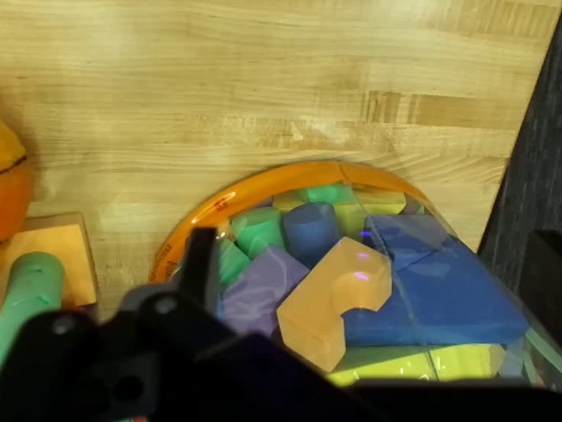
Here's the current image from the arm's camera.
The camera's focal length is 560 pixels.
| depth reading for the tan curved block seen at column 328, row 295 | 36.3cm |
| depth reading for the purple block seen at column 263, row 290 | 36.8cm |
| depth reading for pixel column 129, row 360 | 11.0cm |
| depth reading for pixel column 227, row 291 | 37.8cm |
